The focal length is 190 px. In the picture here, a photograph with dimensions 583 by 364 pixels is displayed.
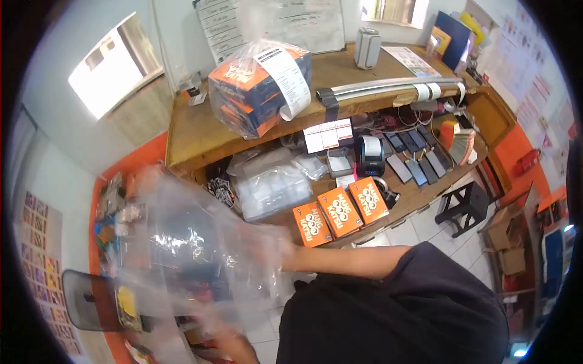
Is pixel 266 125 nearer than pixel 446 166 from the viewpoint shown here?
Yes

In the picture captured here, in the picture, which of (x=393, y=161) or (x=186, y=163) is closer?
(x=186, y=163)

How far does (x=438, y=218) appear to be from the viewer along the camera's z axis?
1.38 meters

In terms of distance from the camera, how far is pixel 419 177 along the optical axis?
0.81 m

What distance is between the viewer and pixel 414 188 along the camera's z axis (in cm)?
79.9

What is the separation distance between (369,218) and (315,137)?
17.25 inches

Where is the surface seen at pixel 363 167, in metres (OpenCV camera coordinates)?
(0.308, -0.068, 0.818)

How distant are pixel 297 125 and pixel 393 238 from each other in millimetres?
1458

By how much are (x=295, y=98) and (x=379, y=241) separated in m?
1.53

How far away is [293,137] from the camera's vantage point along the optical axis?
0.83 metres

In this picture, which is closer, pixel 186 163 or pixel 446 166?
pixel 186 163

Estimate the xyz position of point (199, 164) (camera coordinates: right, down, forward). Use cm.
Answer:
(-30.0, -5.6, 52.4)

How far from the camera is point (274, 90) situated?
0.40 metres

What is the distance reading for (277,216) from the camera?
806 mm

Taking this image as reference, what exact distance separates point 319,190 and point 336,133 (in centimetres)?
27.8

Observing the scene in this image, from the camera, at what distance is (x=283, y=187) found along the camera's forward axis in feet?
2.78

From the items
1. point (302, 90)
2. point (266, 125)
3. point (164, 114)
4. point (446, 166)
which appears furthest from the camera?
point (446, 166)

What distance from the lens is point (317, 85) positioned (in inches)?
23.14

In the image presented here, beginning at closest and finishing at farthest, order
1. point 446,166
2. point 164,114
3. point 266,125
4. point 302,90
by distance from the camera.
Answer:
1. point 302,90
2. point 266,125
3. point 164,114
4. point 446,166

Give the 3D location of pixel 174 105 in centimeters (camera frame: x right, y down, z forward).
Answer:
(-50.7, -32.4, 61.0)

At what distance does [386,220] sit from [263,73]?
72.9 cm

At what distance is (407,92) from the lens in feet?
1.84

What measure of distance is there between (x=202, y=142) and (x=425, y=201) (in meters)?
1.01
